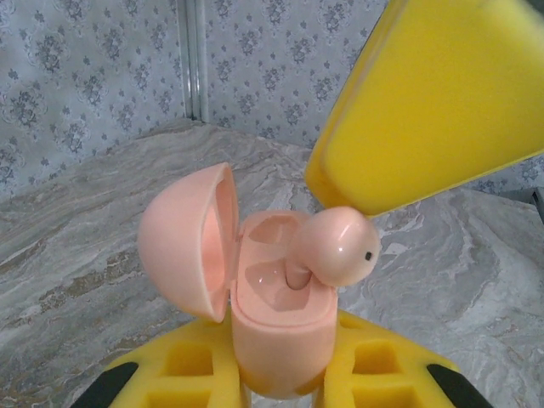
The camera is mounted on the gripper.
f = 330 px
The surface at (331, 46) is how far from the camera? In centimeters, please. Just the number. 63
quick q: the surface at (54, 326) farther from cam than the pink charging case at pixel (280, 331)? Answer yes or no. yes
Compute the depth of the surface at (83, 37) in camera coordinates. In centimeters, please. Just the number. 52
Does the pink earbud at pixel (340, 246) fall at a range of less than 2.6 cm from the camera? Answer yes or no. no
